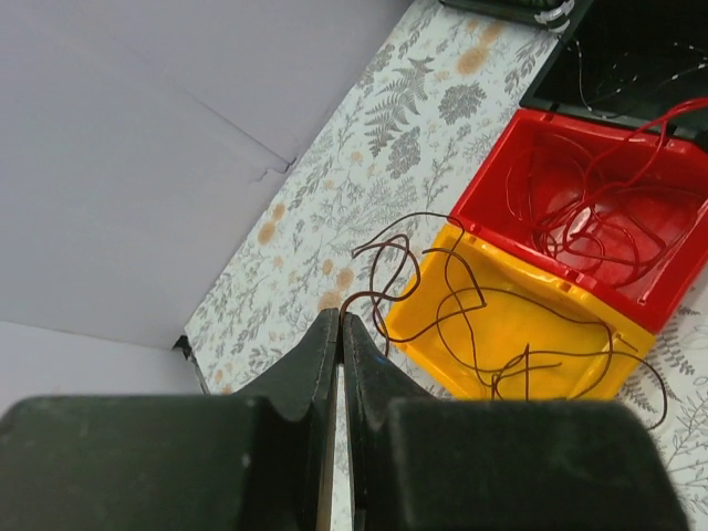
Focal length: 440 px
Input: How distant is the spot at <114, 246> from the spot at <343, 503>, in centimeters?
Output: 48 cm
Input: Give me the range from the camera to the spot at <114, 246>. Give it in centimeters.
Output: 64 cm
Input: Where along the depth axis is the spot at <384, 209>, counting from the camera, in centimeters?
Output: 56 cm
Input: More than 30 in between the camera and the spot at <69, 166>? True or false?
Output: false
